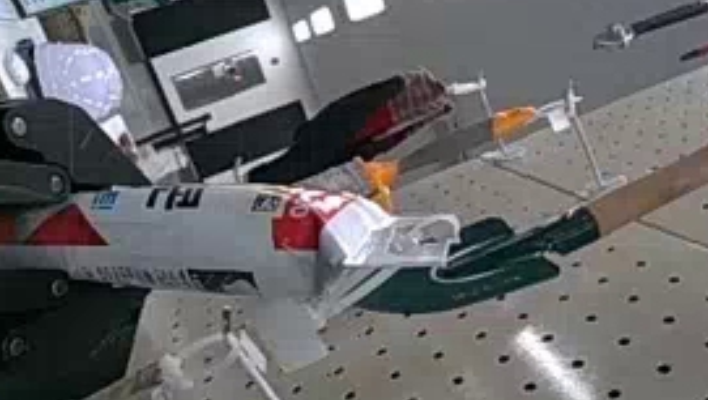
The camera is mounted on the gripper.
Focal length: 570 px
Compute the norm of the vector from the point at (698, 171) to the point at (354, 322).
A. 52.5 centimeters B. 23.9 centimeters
B
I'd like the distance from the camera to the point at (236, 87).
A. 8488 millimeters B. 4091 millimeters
A
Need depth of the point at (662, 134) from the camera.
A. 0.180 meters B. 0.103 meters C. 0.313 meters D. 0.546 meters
D
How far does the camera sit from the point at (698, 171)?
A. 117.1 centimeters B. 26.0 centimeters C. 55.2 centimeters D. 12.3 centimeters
B
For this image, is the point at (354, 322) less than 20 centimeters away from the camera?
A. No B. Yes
A
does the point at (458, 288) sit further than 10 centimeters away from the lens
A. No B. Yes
B
